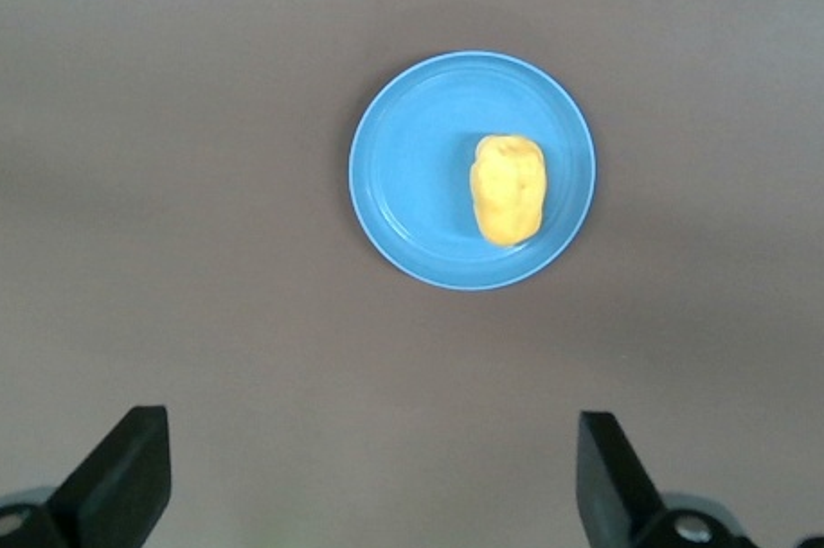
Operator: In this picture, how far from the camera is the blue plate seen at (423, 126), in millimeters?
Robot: 568
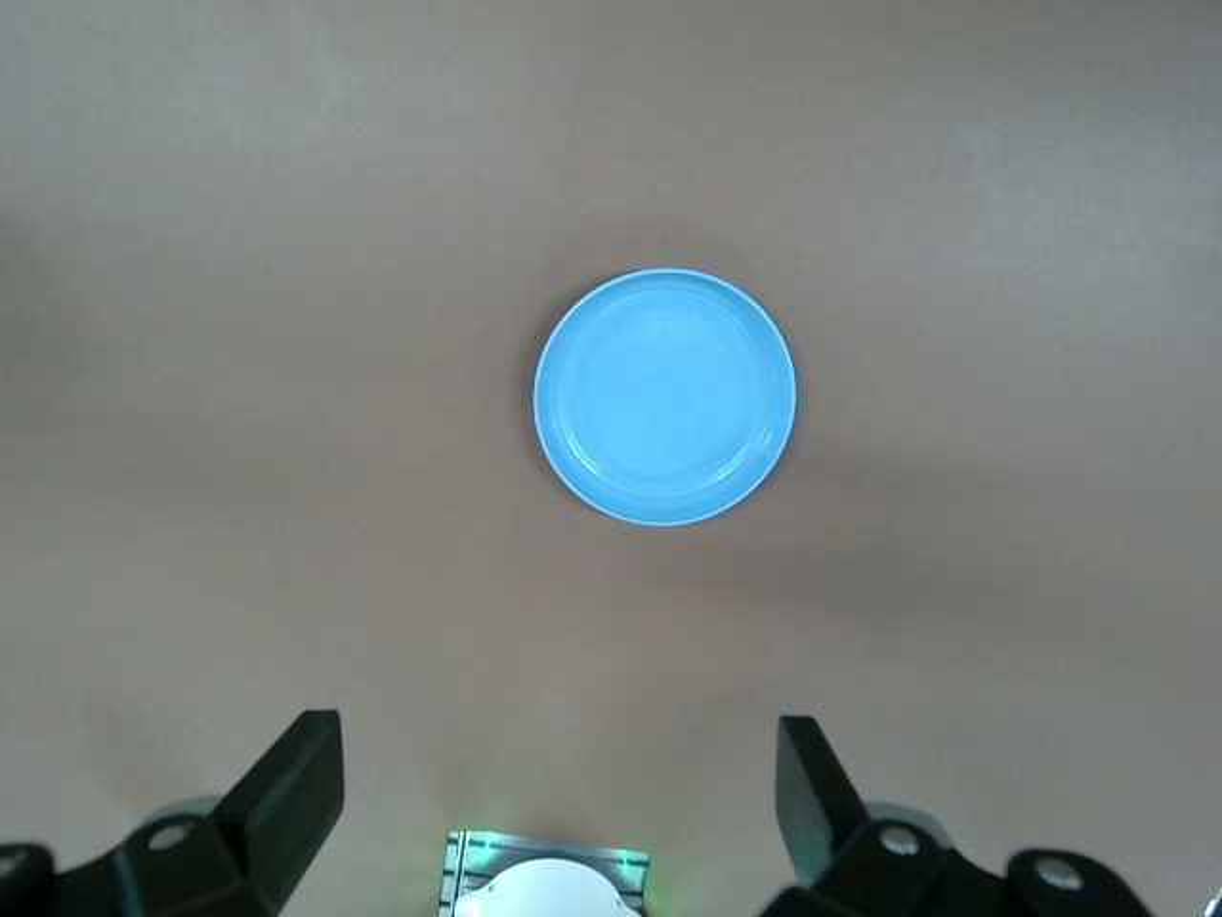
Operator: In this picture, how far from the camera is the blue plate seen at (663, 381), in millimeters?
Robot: 569
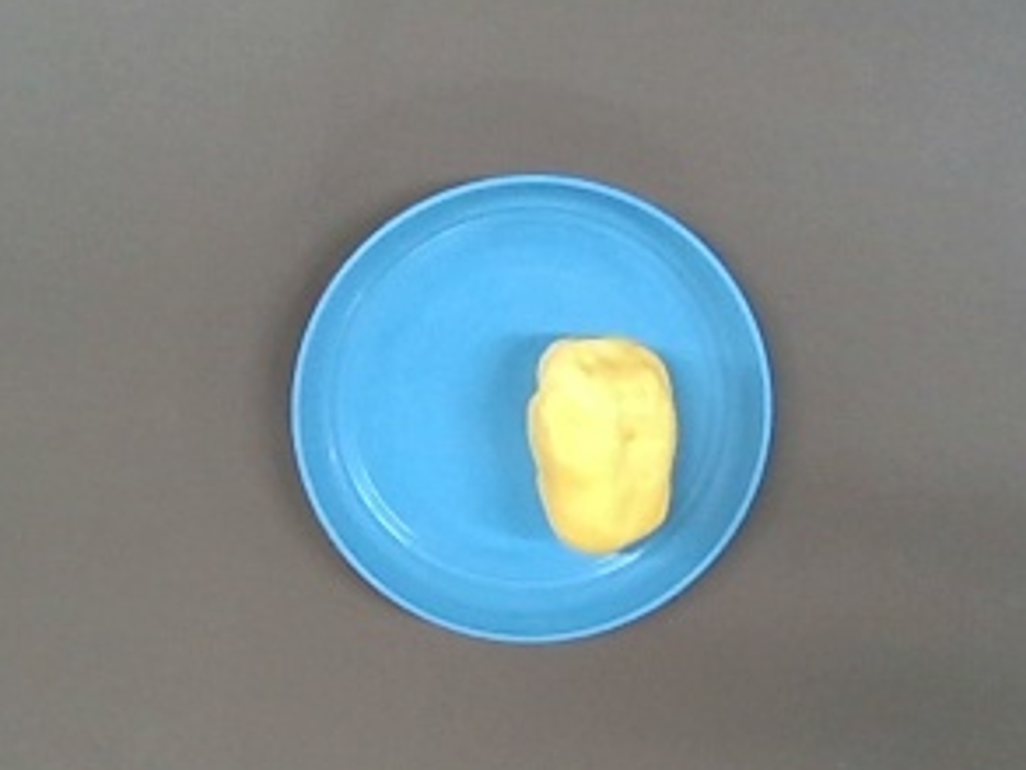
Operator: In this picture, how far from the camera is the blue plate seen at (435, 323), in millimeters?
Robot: 568
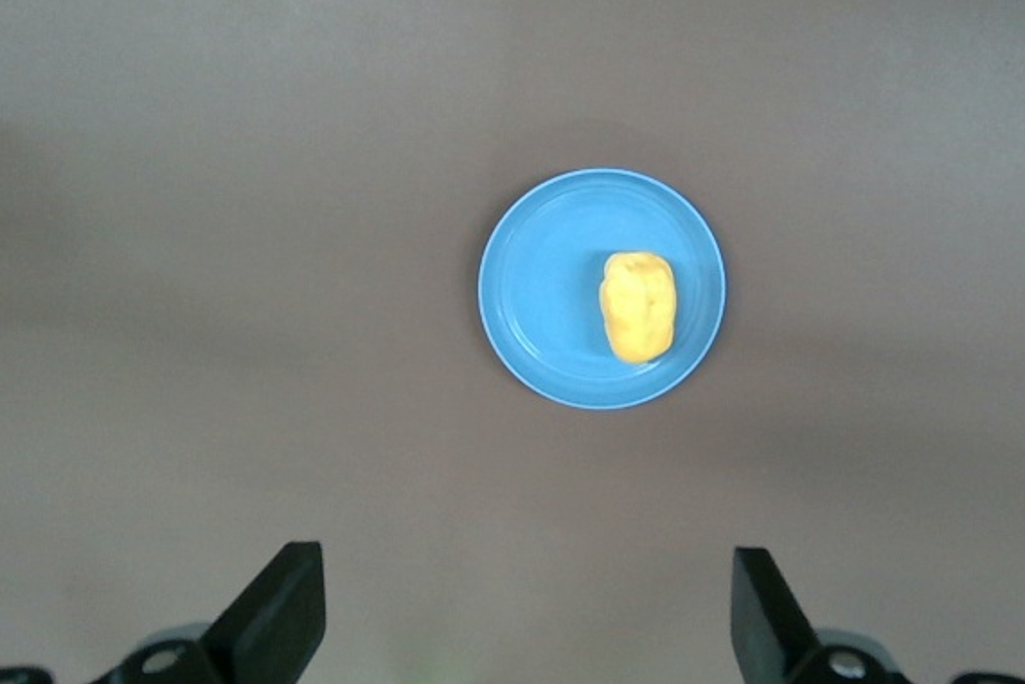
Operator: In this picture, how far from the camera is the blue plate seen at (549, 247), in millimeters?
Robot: 566
